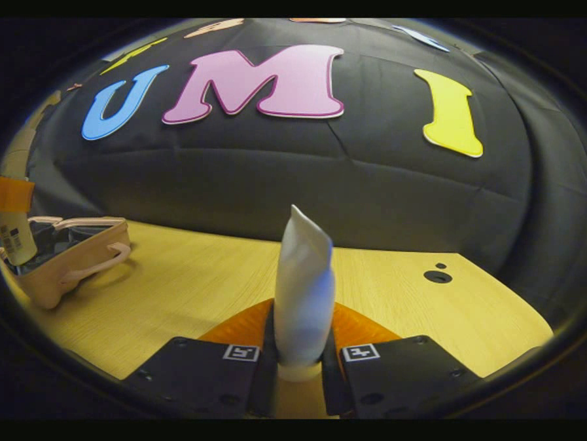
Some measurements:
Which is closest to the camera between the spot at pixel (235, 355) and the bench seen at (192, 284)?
the spot at pixel (235, 355)

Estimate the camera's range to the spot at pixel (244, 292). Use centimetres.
about 24.7 cm

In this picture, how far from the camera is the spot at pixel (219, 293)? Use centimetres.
about 23.3 cm

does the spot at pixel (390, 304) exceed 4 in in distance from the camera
yes

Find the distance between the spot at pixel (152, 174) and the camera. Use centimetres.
about 39.9 cm

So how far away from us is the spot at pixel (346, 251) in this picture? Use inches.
about 16.9 in

